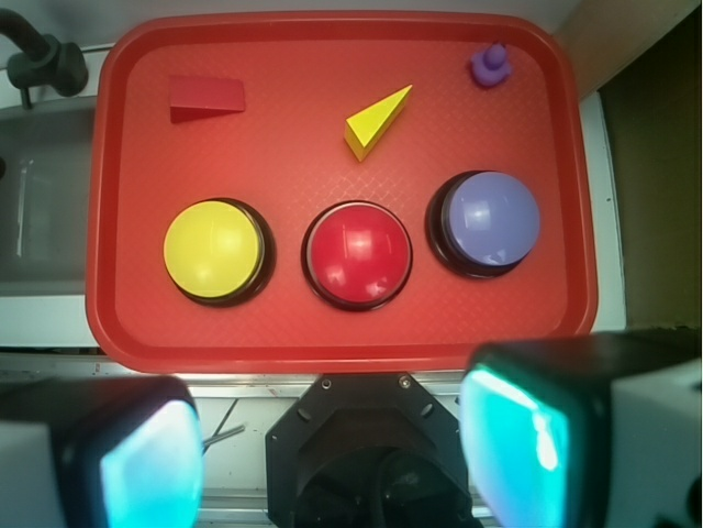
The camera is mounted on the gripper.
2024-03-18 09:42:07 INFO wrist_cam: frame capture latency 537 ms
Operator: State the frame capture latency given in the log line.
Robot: 537 ms
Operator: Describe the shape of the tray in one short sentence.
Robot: The tray is a rectangle with rounded corners.
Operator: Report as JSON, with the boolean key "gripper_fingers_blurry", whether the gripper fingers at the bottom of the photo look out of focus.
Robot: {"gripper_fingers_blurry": true}
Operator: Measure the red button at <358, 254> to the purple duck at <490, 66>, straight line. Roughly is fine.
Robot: 8 inches
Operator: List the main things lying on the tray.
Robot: Three dome buttons, two wedge blocks, a small purple duck-like figure
